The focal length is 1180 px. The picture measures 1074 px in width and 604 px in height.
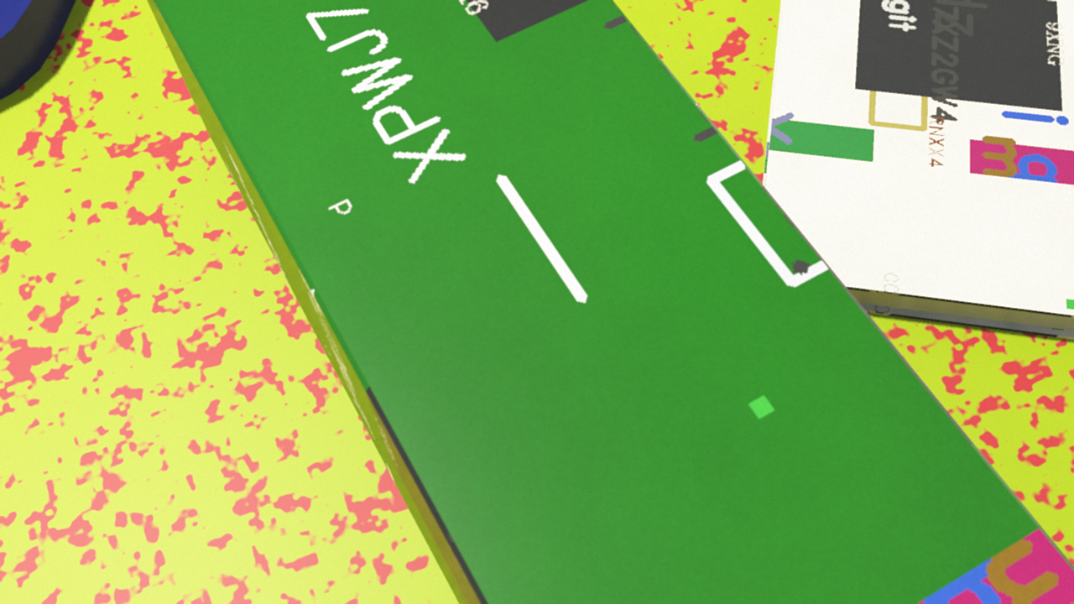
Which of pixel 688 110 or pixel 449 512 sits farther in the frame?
pixel 688 110

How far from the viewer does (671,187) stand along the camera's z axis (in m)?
0.182

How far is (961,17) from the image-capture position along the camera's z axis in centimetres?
27.1

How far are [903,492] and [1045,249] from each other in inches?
4.17

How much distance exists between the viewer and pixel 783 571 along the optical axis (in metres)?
0.152

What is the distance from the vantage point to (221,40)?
201mm

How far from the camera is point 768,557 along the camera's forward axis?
15.3cm

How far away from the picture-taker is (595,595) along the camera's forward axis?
15.2 centimetres

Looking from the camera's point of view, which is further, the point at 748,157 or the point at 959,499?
the point at 748,157

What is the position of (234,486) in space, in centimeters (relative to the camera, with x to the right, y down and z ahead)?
(-5.9, 3.6, 23.2)

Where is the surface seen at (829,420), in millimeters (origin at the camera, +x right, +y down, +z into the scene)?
(40, 16, 162)

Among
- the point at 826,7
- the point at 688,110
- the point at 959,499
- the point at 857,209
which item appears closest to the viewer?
the point at 959,499

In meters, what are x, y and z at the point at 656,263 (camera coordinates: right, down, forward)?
(0.018, -0.006, 0.176)

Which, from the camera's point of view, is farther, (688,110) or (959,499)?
(688,110)

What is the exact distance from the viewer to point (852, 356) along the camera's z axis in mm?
167

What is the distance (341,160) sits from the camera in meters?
0.187

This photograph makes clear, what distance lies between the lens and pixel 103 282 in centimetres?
25.7

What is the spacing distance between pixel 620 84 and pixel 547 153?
1.8 cm

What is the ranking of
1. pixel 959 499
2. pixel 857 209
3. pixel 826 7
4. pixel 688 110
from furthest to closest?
pixel 826 7 → pixel 857 209 → pixel 688 110 → pixel 959 499

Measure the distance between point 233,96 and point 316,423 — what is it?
7.3 cm

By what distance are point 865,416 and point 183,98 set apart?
0.187 meters

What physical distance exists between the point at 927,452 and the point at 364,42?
111mm
